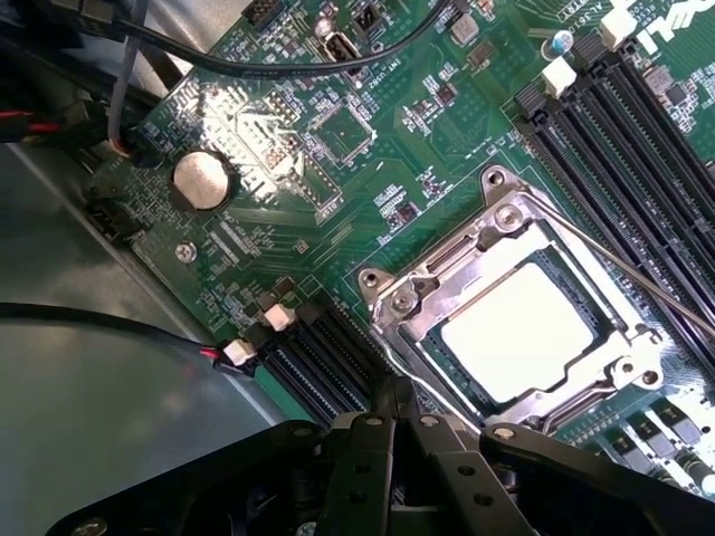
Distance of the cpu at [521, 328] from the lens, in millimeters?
Roughly 154 millimeters.
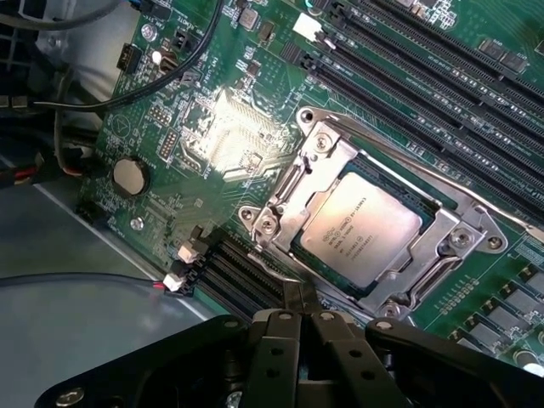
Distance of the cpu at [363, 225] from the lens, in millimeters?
Roughly 145 millimeters.
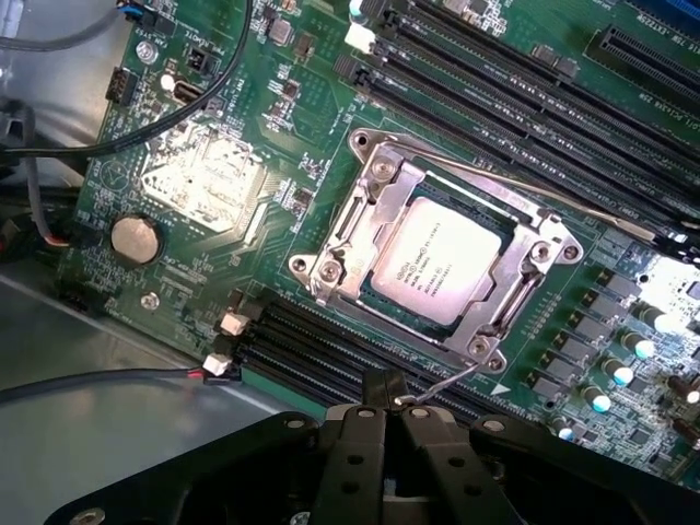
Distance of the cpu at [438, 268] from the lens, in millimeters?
Roughly 169 millimeters.
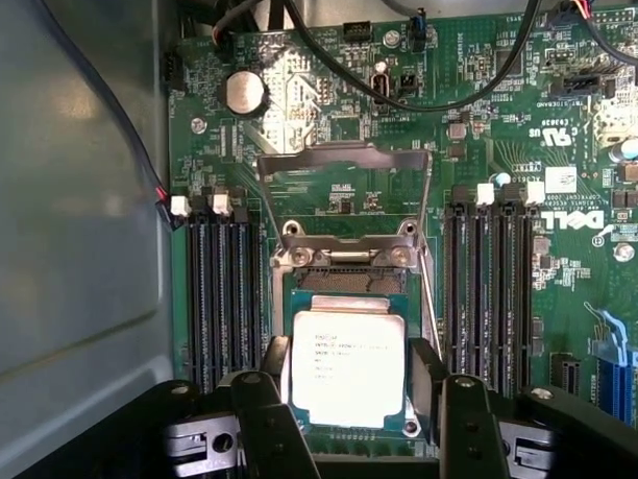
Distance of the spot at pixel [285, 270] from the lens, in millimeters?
Roughly 197 millimeters.
